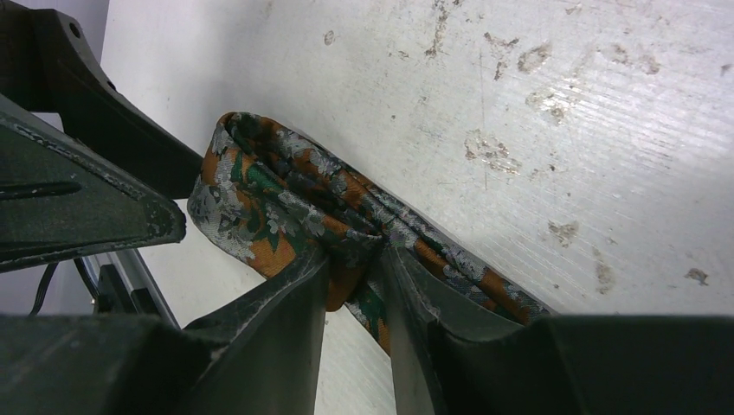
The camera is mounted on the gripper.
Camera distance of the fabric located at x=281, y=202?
14.7 cm.
